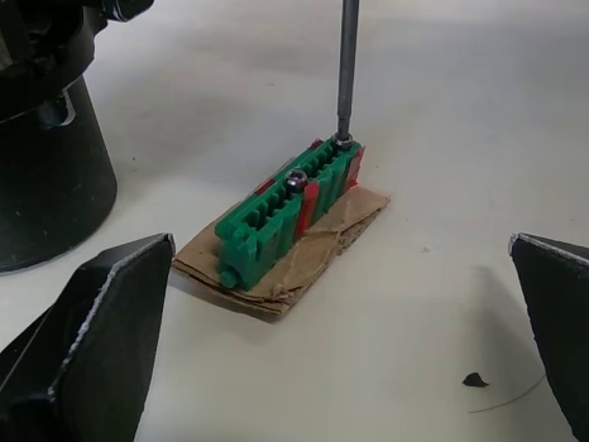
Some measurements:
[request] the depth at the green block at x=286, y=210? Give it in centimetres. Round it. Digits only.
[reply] 11
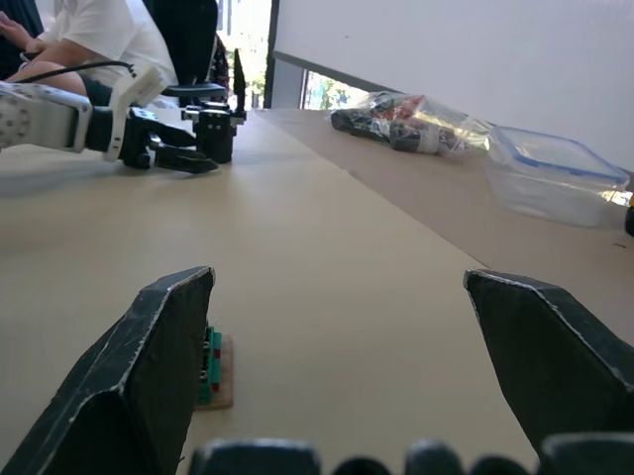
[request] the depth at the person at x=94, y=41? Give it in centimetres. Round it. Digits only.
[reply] 105
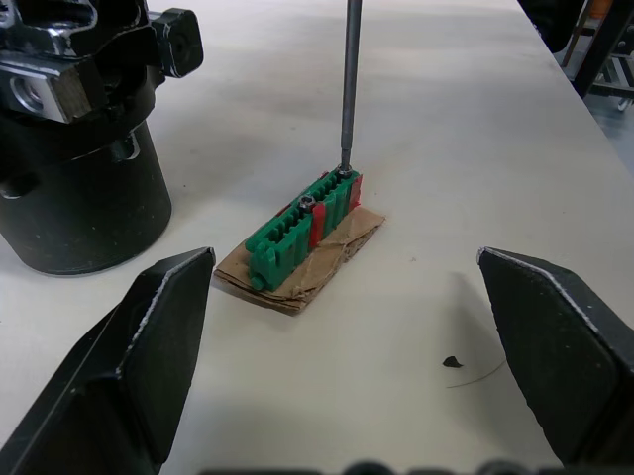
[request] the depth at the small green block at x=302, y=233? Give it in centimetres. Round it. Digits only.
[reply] 10
